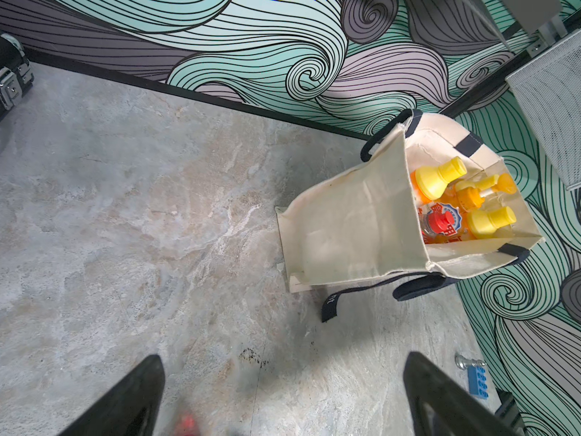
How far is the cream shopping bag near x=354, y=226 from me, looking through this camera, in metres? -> 0.307m.
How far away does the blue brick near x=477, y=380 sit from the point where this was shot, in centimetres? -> 56.9cm.
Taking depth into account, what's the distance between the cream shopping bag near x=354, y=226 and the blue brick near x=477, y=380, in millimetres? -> 556mm.
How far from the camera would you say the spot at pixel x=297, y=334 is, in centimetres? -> 39.7cm.
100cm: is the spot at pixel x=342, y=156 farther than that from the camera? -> No.
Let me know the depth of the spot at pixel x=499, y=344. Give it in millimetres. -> 680mm.
